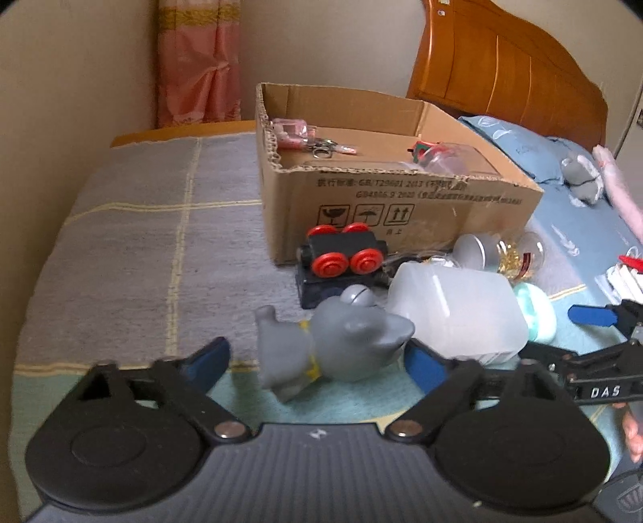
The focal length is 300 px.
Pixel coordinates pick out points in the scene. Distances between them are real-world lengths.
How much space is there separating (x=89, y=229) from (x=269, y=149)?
177 millimetres

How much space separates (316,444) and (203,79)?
2.829 feet

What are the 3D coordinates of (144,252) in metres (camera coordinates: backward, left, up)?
(-0.200, 0.132, 0.014)

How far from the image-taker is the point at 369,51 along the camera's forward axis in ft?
3.09

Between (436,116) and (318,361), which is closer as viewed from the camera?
(318,361)

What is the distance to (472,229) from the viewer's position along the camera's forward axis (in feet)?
0.75

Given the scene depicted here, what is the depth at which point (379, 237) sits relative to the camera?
0.21 meters

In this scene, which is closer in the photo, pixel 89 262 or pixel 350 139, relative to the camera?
pixel 89 262

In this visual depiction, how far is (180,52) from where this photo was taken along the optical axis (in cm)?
56.1

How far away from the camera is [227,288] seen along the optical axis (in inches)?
7.64

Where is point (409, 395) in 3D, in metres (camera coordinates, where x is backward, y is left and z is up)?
(-0.162, -0.054, -0.074)

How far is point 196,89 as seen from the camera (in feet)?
2.15

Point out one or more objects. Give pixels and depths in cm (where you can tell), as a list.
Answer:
- open cardboard box [401,209]: 19.7 cm
- grey soft toy [578,177]
- white plastic container [453,310]: 15.6 cm
- curtain [197,64]: 60.8 cm
- grey elephant toy [333,350]: 12.3 cm

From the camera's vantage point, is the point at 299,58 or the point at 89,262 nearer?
the point at 89,262

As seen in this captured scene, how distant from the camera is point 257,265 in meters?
0.21

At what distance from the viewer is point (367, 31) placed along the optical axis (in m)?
0.87

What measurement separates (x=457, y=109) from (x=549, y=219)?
0.65m

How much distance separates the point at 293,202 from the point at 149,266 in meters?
0.12
